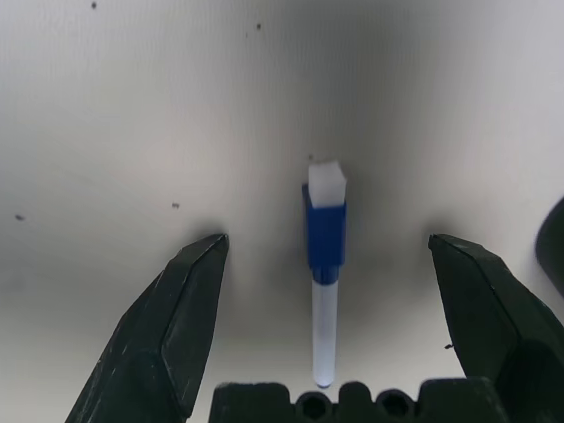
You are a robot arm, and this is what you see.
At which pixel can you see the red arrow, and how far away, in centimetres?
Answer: Not found
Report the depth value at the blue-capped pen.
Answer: Approx. 12.6 centimetres
